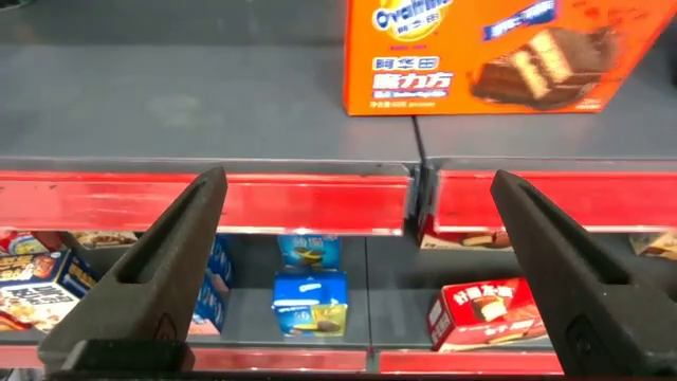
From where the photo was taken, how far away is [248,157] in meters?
0.22

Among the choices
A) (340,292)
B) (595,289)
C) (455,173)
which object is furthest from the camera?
(340,292)

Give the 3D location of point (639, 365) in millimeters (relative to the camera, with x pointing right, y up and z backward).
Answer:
(55, -32, -63)

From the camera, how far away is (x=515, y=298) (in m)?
0.47

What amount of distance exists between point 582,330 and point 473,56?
176 mm

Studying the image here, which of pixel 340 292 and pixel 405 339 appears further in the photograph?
pixel 405 339

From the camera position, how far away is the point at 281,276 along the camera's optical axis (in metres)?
0.48

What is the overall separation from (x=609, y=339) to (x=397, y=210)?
157 mm

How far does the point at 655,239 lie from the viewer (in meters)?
0.60

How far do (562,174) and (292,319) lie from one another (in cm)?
40.0

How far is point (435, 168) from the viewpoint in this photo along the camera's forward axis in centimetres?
21.7

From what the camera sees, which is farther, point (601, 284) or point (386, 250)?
point (386, 250)

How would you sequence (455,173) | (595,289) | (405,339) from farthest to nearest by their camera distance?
(405,339), (455,173), (595,289)

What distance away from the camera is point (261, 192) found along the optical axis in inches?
8.58

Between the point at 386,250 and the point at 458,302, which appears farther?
the point at 386,250

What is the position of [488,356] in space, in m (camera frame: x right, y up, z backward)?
(0.239, -0.263, -0.543)

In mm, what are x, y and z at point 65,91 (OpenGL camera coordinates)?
(-208, 75, -263)

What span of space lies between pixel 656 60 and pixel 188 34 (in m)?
0.41

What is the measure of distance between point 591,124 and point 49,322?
72.2 centimetres

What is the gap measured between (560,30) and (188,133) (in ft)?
0.78

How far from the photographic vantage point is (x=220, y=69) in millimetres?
282

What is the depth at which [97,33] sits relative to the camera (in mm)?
320

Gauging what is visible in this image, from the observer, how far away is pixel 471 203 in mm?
221
